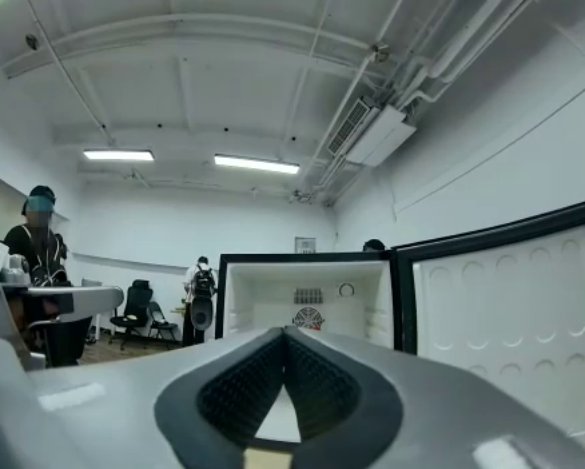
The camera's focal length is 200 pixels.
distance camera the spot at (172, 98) 2162 millimetres.
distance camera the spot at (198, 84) 2031 millimetres.
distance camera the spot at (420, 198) 2270 millimetres.
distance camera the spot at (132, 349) 2373 millimetres.
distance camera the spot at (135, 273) 3232 millimetres.
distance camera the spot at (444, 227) 1930 millimetres.
